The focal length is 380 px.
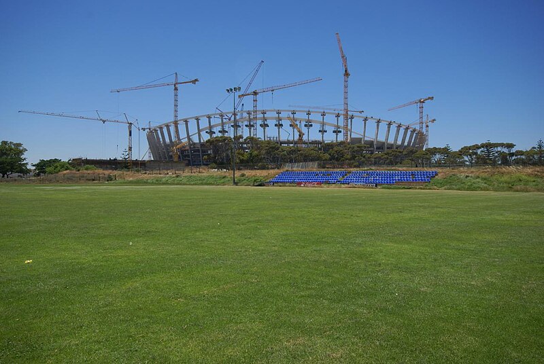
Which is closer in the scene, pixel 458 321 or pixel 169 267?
pixel 458 321

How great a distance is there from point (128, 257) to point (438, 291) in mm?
5947

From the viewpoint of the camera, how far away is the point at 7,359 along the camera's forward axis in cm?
376

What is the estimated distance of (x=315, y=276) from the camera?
6473mm

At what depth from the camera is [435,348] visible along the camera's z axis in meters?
4.03

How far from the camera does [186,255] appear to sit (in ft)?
26.3

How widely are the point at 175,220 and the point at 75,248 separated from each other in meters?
5.32

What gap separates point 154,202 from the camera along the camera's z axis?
76.5ft

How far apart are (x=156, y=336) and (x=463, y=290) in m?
4.51

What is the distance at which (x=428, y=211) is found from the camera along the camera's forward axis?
17.4 metres

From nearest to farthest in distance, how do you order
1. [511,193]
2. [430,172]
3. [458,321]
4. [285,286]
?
[458,321], [285,286], [511,193], [430,172]

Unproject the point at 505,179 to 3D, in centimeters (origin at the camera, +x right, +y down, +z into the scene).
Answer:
(2883, -29, 4666)

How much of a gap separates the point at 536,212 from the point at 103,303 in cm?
1827

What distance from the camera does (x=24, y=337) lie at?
13.8 ft

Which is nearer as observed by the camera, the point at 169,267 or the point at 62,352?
the point at 62,352

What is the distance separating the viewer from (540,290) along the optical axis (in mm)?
5758

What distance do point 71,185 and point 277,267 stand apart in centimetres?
6236

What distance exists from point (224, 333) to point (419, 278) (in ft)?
12.3

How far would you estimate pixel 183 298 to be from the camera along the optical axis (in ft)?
17.6

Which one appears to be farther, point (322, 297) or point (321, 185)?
point (321, 185)

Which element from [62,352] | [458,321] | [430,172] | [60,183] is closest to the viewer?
[62,352]

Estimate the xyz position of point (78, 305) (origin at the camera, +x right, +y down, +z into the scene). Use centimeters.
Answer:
(-260, 167, 508)

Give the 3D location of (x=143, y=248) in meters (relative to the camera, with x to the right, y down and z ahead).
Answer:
(-3.02, 1.55, 8.84)
